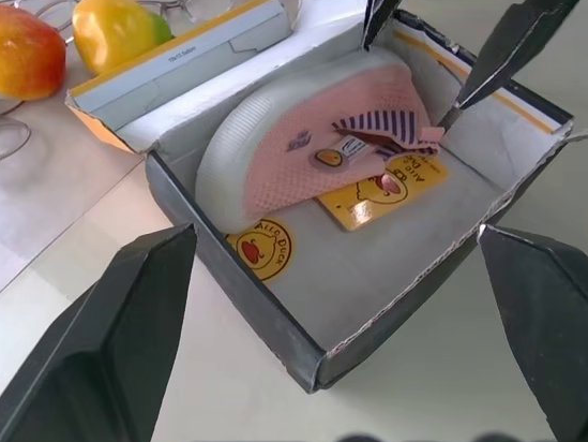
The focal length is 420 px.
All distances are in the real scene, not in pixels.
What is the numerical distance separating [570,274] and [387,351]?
0.522ft

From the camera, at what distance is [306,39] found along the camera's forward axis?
0.263 metres

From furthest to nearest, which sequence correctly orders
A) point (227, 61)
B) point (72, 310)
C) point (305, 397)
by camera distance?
point (227, 61)
point (305, 397)
point (72, 310)

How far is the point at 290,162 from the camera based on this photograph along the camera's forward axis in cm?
24.0

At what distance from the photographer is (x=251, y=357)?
219 mm

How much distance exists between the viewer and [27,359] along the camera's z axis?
62 mm

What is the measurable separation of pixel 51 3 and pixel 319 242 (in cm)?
33.1

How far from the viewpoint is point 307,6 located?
29.4 centimetres

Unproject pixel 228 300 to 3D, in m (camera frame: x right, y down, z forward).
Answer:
(-0.036, 0.044, 0.236)

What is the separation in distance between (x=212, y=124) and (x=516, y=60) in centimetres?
14.8

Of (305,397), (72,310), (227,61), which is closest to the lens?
(72,310)

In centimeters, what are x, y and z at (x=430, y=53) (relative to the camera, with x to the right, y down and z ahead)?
(8.3, -10.2, 25.3)

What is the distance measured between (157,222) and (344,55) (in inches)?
6.08

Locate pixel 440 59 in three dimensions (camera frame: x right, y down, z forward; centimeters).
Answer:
(8.8, -9.7, 24.9)

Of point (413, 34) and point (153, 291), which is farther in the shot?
point (413, 34)

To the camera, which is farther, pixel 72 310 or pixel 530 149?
pixel 530 149

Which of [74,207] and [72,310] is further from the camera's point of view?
[74,207]

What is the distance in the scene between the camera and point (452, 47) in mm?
238

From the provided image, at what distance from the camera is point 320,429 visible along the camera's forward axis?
200mm

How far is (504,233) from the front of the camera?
0.090 metres

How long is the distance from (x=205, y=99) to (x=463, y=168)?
6.64 inches

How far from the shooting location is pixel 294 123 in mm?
234

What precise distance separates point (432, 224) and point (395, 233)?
2.4cm
